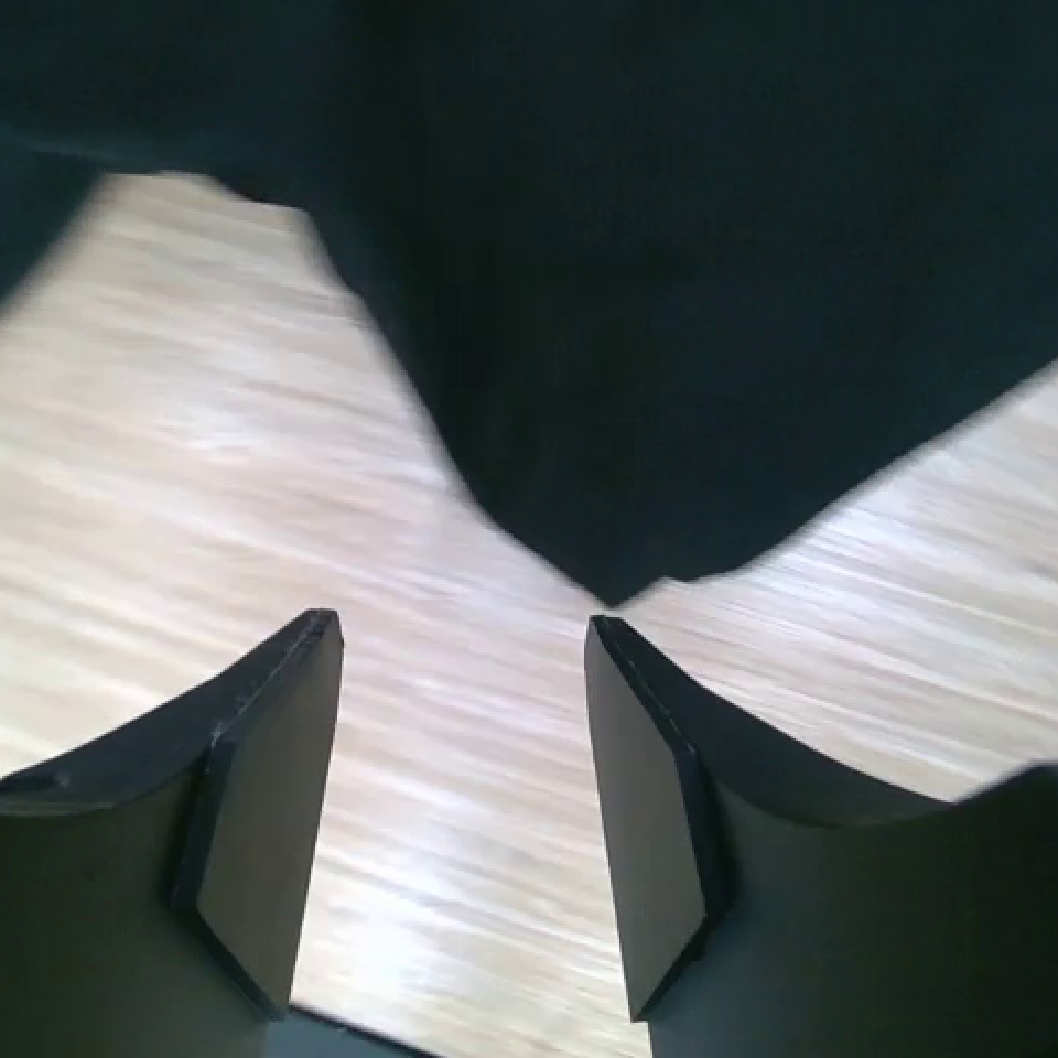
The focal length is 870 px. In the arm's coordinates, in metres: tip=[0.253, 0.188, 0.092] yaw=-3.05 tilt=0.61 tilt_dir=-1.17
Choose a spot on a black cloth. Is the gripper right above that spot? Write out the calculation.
Black cloth: at (686, 258)
Where the gripper would land: (524, 515)
Gap right in the image ≈ 0.035 m
Gap up in the image ≈ 0.063 m
Image right, in the arm's axes = (cos(yaw), sin(yaw)) = (cos(-3.05), sin(-3.05)) = (-0.996, -0.091)
Image up, in the arm's axes = (-sin(yaw), cos(yaw)) = (0.091, -0.996)
Move = gap right · image right + gap up · image up = 0.035 · (-0.996, -0.091) + 0.063 · (0.091, -0.996) = (-0.029, -0.066) m
New position = tip + move = (0.253, 0.188) + (-0.029, -0.066) = (0.224, 0.122) m
Distance to move = √((-0.029)² + (-0.066)²) = 0.072 m
Lined up (within 0.02 m)? 0.072 ≥ 0.02, so no
